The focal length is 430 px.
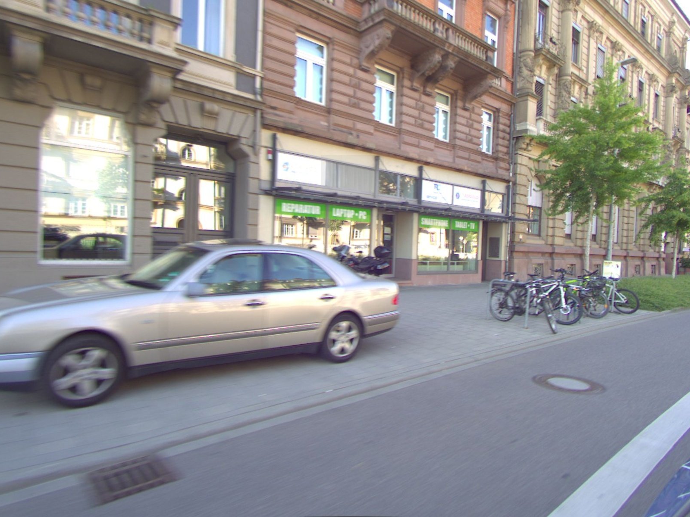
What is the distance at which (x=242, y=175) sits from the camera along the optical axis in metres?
11.2

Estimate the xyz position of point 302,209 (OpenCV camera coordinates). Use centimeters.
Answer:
(-118, -133, 1204)

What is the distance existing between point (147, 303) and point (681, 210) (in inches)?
916

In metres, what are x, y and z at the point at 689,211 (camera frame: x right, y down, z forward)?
(15.66, -2.04, 19.16)

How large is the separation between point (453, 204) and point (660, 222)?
1207 cm

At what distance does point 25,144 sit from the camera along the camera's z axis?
26.7 feet

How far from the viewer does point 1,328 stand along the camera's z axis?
348cm

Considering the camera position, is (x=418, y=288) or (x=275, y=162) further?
(x=418, y=288)

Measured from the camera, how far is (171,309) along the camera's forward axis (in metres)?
4.22

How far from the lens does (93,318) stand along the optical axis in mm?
3801

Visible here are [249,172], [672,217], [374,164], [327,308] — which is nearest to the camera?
[327,308]

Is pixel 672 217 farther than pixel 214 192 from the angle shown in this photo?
Yes

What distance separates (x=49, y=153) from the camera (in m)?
8.73

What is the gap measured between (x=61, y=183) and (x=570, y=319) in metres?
11.1

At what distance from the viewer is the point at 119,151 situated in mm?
9353

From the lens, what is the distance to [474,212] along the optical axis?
16.5 metres

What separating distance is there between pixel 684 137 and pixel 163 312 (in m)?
40.8

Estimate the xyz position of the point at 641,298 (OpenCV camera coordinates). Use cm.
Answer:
(748, 97, 1066)

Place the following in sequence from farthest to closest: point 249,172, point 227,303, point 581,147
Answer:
point 581,147, point 249,172, point 227,303

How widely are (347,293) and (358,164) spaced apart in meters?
8.36

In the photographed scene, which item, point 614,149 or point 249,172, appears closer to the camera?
point 249,172

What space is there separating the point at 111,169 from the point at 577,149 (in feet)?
42.7

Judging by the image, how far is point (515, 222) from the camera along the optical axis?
61.4 ft
